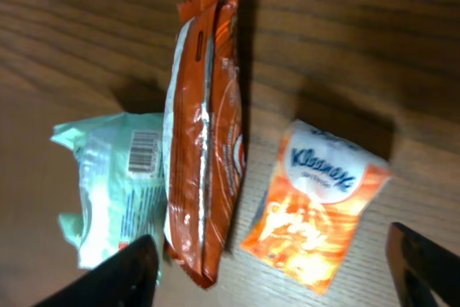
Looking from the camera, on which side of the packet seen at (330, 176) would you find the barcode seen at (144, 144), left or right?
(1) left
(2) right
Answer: 1
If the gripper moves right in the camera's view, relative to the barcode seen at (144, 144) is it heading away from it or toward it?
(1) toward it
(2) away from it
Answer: 2
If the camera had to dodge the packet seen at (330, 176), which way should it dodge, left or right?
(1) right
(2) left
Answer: 2
